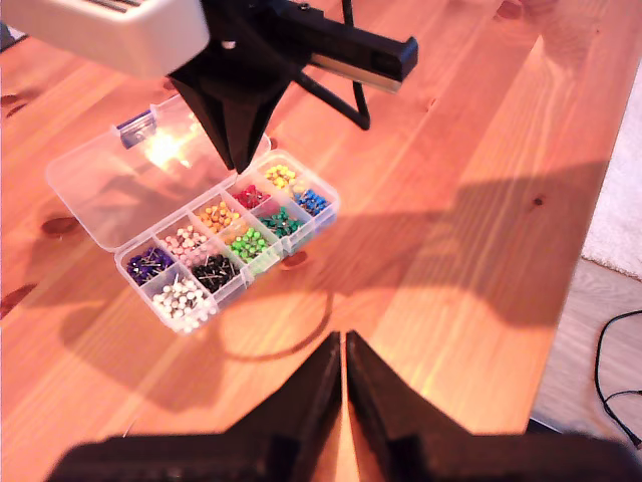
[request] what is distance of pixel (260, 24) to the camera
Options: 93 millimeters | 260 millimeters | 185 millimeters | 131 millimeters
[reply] 185 millimeters
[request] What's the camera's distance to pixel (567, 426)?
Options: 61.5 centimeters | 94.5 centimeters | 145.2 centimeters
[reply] 94.5 centimeters
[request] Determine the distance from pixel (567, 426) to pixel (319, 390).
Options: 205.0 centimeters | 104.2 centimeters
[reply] 104.2 centimeters
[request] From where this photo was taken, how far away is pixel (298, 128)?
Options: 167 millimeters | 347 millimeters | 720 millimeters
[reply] 347 millimeters
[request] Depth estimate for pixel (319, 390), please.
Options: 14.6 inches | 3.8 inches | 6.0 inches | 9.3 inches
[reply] 3.8 inches
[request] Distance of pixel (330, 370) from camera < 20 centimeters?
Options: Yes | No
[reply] Yes
